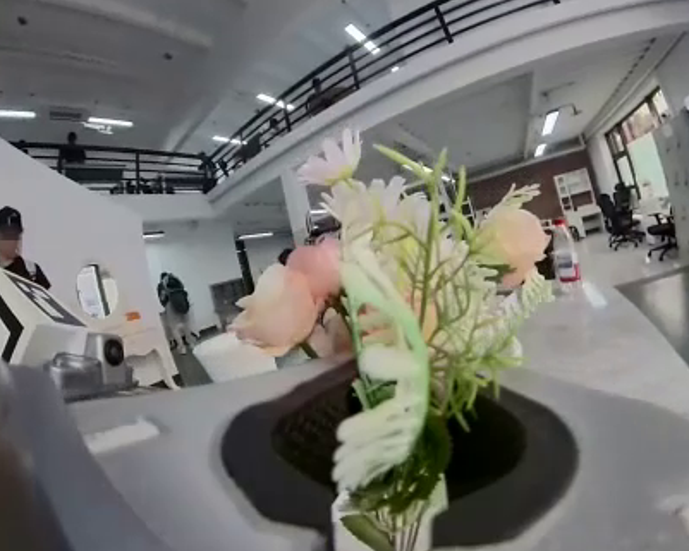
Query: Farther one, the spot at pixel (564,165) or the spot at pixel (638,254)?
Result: The spot at pixel (564,165)
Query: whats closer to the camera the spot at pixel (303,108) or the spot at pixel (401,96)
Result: The spot at pixel (401,96)
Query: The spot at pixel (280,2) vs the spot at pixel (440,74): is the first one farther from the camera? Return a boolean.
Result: True
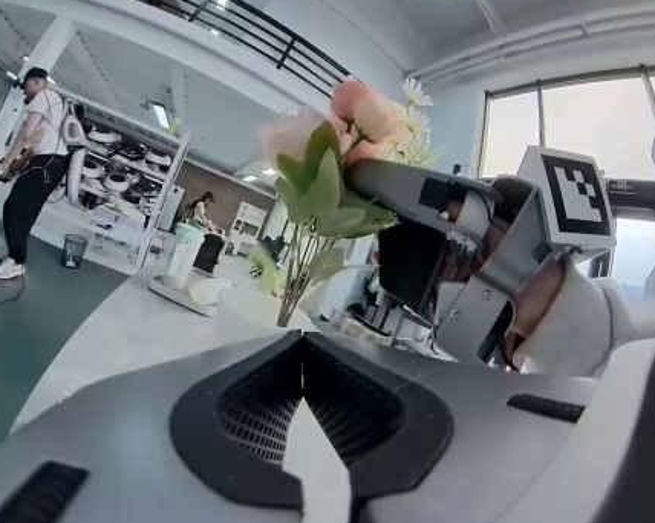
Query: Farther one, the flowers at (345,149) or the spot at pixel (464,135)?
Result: The spot at pixel (464,135)
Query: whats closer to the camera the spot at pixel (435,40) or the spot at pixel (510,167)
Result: The spot at pixel (510,167)
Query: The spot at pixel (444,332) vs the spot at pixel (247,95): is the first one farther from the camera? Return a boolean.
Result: False
